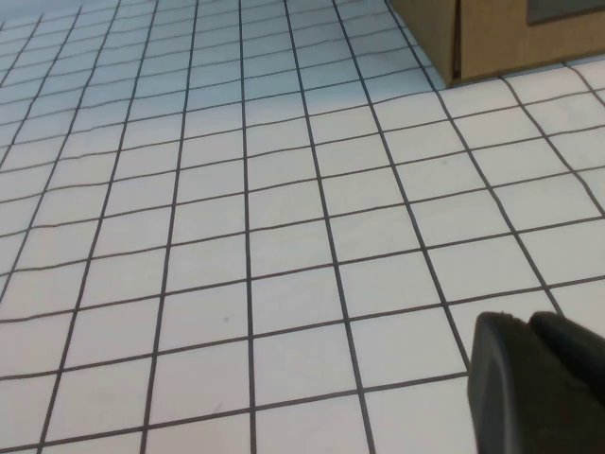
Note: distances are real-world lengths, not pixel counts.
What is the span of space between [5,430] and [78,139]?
0.243m

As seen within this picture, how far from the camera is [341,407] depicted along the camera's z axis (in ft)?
0.776

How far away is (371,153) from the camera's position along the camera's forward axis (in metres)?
0.363

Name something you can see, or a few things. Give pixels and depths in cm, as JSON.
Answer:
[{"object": "table", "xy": [283, 237], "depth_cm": 31.8}]

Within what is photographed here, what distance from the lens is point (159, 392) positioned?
0.255 meters

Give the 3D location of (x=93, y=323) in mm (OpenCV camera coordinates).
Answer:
(-107, 46, 292)

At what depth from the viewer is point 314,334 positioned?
10.46 inches

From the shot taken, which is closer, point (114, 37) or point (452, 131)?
point (452, 131)

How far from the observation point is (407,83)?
0.419 metres

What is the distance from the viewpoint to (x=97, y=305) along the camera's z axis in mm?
301

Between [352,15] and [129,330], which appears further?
[352,15]

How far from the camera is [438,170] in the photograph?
13.40 inches

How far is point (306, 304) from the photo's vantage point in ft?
0.918

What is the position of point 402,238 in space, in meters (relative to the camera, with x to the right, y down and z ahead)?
(0.052, 0.003, 0.303)

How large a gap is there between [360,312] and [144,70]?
13.46 inches

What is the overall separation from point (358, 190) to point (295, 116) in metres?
0.100

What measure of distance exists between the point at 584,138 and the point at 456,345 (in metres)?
0.170

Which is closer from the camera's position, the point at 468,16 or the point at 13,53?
the point at 468,16
